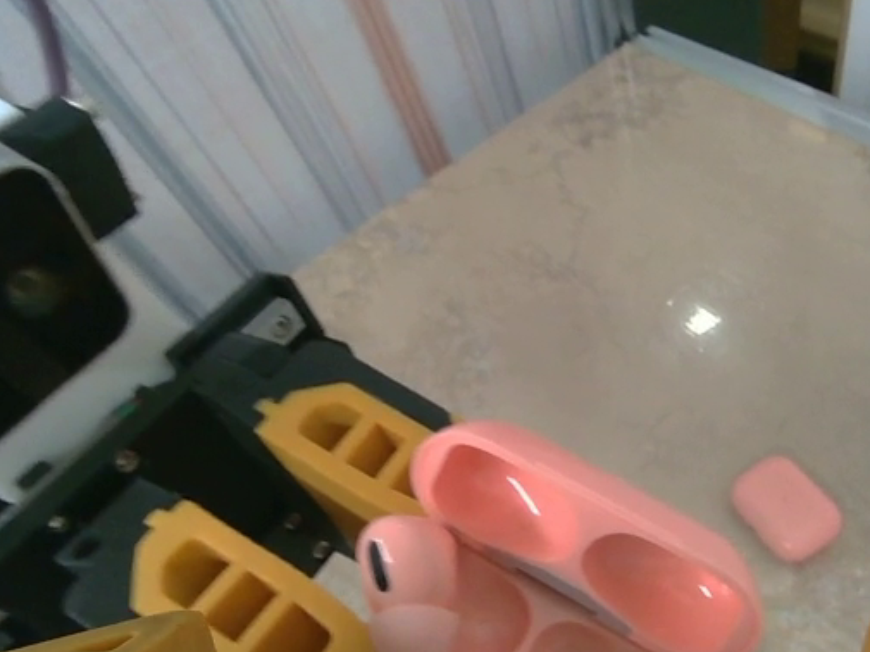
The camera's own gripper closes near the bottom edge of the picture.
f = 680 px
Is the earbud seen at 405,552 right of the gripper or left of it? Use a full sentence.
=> For alignment with the earbud seen at 405,552, the direction of travel is left.
